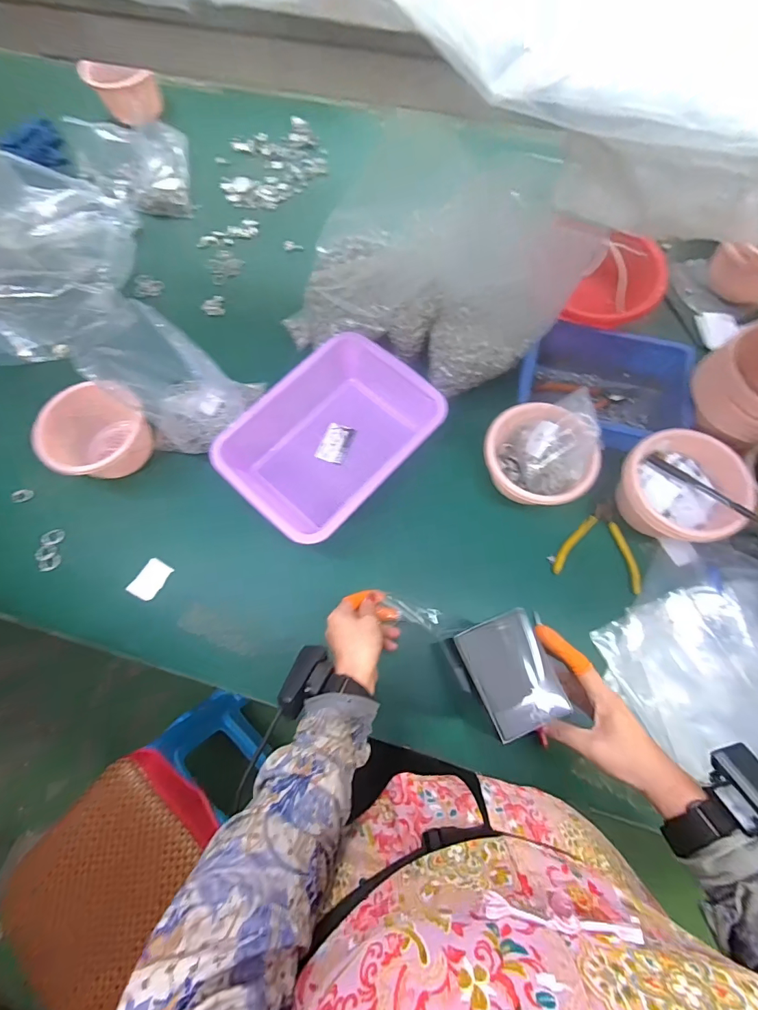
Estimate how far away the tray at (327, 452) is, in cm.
63.8
